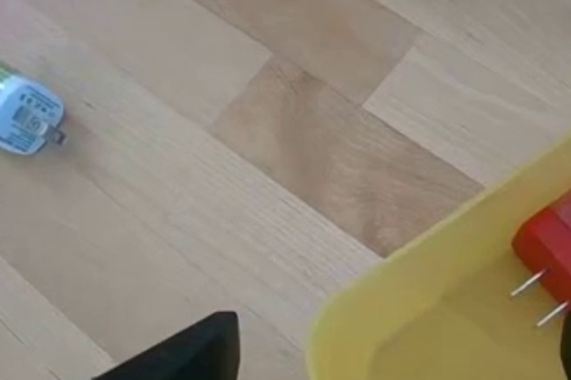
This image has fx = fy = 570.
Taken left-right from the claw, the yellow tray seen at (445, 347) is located 21 mm to the right.
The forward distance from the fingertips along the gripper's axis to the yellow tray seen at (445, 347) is 84 mm.
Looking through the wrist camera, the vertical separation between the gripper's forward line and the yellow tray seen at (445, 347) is 53 mm down.
